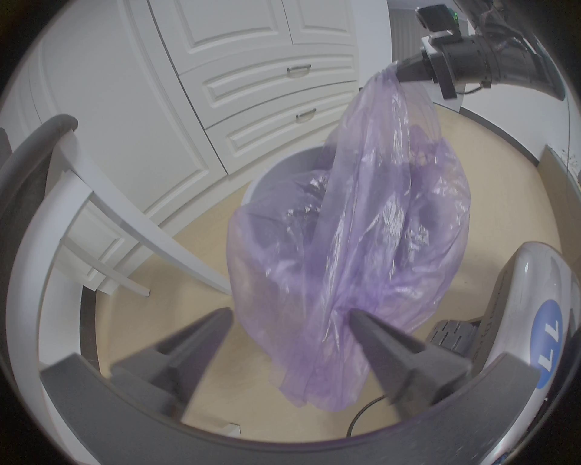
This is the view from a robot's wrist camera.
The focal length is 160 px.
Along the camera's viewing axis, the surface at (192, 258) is 0.240 m out.
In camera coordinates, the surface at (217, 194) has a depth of 0.565 m.
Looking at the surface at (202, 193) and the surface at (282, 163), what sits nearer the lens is the surface at (282, 163).
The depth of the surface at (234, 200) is 0.580 m.
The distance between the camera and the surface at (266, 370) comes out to 0.256 m.
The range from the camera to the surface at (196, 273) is 0.256 m.
